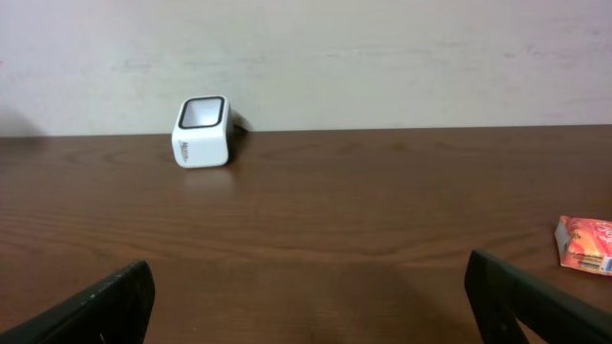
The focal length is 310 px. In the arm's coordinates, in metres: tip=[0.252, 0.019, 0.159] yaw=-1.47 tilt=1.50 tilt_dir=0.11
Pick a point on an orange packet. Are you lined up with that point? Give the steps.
Orange packet: at (584, 245)
Where the gripper would land if lowered straight down: below the image
Error right in the image ≈ 0.248 m
Error up in the image ≈ 0.153 m
Image right, in the arm's axes = (cos(yaw), sin(yaw)) = (cos(-1.47), sin(-1.47)) = (0.101, -0.995)
Image up, in the arm's axes = (-sin(yaw), cos(yaw)) = (0.995, 0.101)
Move = error right × image right + error up × image up = 0.248 × (0.101, -0.995) + 0.153 × (0.995, 0.101) = (0.177, -0.231) m
Target = tip + move = (0.252, 0.019) + (0.177, -0.231) = (0.429, -0.212) m
Distance to move = √(0.177² + (-0.231)²) = 0.291 m
Lined up (within 0.02 m)? 0.291 ≥ 0.02, so no
